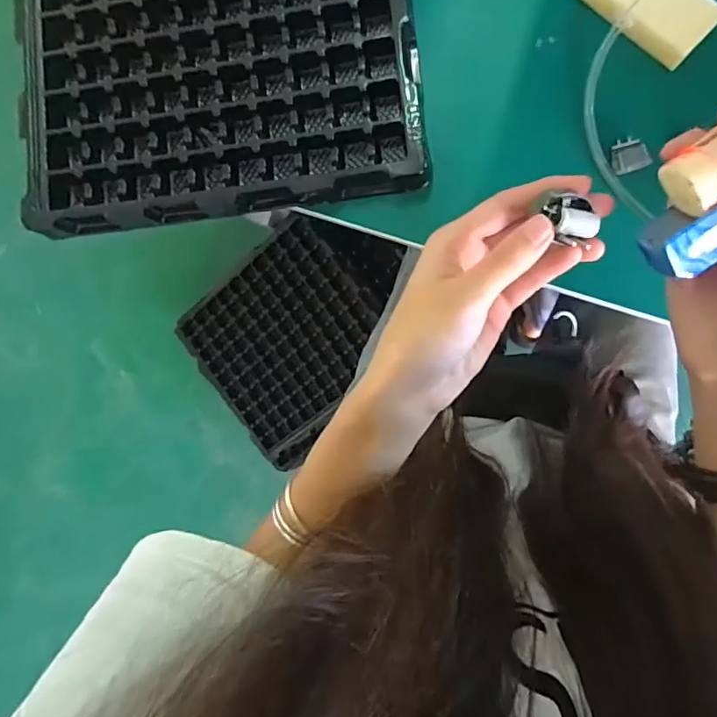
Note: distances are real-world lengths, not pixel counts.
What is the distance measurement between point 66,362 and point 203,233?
0.511 m

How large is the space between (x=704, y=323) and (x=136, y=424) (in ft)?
4.382

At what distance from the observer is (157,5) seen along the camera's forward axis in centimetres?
43.0

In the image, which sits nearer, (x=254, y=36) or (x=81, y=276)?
(x=254, y=36)

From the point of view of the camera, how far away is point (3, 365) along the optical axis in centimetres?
137.2

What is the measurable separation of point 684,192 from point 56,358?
1.487 meters

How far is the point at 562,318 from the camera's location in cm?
52.9

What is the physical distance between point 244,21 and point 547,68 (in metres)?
0.266

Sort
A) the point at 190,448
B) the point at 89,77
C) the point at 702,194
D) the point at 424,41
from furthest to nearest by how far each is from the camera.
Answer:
the point at 190,448 > the point at 89,77 > the point at 424,41 > the point at 702,194

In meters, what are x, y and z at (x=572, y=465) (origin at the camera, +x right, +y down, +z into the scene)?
(0.171, 0.080, 0.412)

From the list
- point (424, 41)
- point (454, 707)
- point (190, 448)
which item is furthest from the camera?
point (190, 448)

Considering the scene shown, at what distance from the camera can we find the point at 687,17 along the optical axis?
0.341 metres

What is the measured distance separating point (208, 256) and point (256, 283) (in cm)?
23.7

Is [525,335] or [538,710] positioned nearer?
[538,710]

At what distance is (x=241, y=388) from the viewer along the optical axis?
3.692 ft

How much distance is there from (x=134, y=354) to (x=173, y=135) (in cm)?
97.3

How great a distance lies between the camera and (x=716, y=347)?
0.248 m

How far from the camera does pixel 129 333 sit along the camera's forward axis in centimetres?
133.4

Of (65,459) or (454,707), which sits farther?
(65,459)

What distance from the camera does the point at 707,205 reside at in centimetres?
19.9

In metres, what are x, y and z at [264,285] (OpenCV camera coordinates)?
(-0.188, -0.158, 1.046)

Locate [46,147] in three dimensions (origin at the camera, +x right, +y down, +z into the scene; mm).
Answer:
(-283, -196, 460)

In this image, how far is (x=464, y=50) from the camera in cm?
40.8
